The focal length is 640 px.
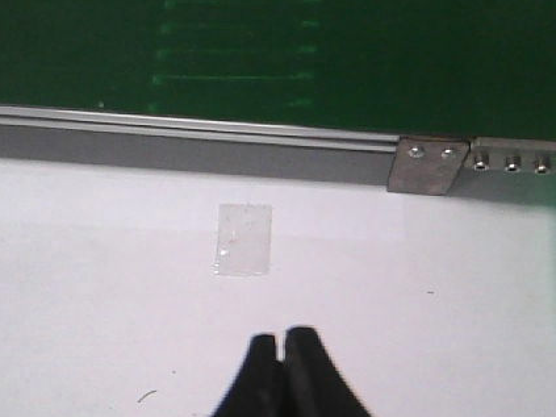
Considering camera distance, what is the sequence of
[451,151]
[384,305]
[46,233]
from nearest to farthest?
[451,151], [384,305], [46,233]

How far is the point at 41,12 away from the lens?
1.098 ft

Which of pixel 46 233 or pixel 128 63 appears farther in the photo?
pixel 46 233

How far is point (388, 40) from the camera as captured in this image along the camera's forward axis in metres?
0.318

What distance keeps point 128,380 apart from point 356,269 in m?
0.134

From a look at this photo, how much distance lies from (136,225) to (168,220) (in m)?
0.019

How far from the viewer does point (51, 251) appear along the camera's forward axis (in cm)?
36.2

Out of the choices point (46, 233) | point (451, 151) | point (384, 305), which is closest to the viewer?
point (451, 151)

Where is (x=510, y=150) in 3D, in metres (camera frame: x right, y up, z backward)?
(0.107, 0.027, -0.296)

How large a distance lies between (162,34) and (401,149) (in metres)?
0.133

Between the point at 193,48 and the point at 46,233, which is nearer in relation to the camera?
the point at 193,48

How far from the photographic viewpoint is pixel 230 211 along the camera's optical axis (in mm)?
366

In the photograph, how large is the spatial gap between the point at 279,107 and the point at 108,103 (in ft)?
0.275

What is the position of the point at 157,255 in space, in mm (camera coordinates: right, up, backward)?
(-67, -26, -359)

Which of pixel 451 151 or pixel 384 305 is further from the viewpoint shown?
pixel 384 305

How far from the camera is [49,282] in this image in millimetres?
356

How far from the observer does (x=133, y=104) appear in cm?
31.6

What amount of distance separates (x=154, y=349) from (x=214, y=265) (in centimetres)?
5.4

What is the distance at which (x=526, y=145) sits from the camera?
11.60 inches

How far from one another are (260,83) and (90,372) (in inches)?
6.82

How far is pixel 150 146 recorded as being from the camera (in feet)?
1.253

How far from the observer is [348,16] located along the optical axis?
32.4cm

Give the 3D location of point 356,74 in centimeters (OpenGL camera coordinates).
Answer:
(3.8, 6.5, -31.3)
